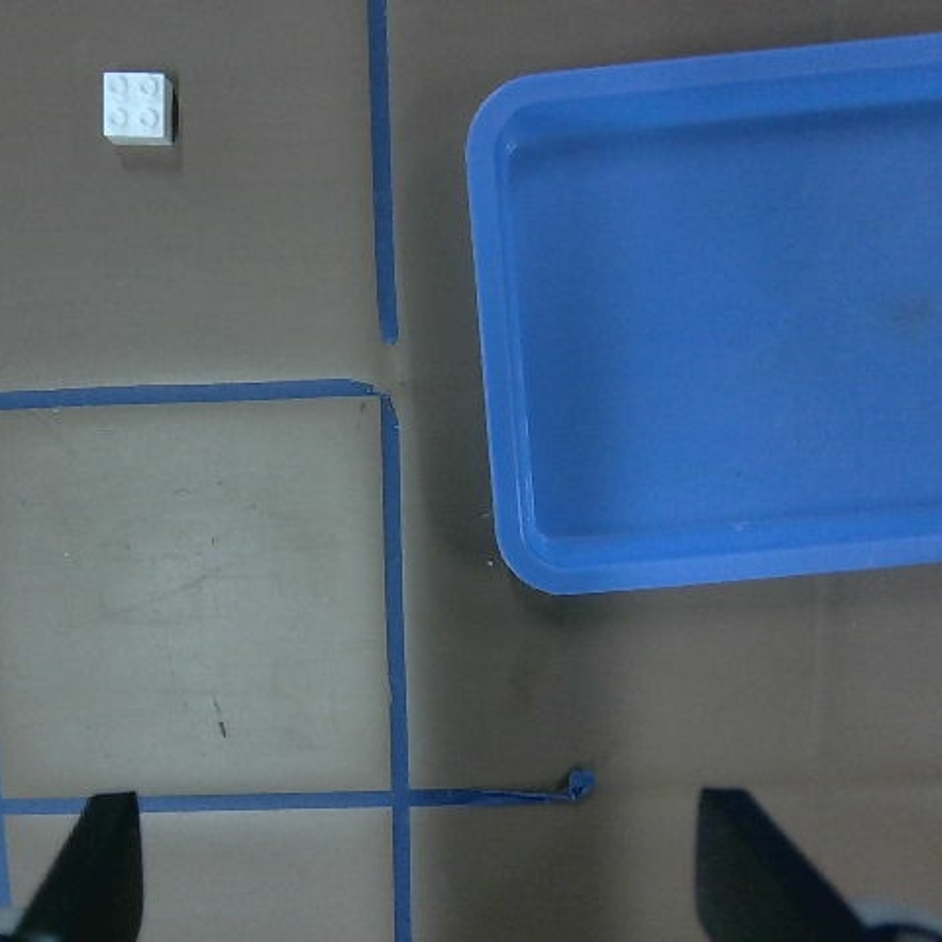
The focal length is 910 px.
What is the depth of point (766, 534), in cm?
50.0
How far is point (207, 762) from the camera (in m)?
0.535
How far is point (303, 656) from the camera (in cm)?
52.5
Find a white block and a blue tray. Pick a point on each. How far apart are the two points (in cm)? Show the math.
White block: pixel (136, 97), depth ≈ 47.3 cm
Blue tray: pixel (725, 244), depth ≈ 48.8 cm
Difference in the image plane ≈ 32.0 cm
Depth difference = 48.8 − 47.3 = 1.5 cm
Distance = √(difference in the image plane² + depth difference²) = √(32.0² + 1.5²) = 32.0 cm
